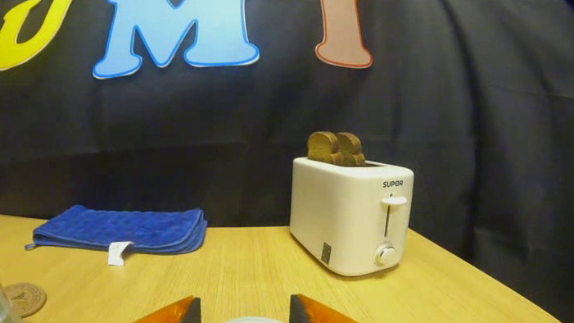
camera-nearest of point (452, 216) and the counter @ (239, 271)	The counter @ (239, 271)
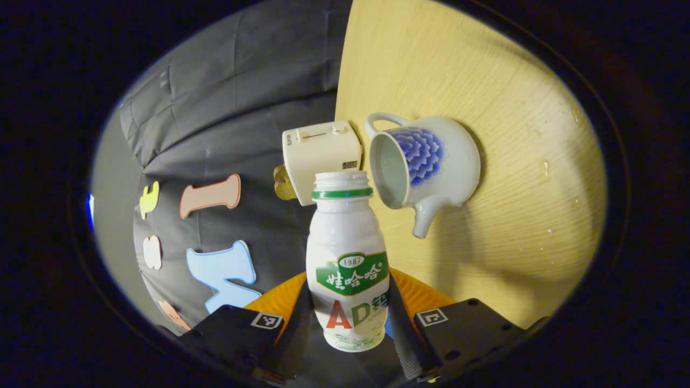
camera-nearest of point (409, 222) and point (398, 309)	Point (398, 309)
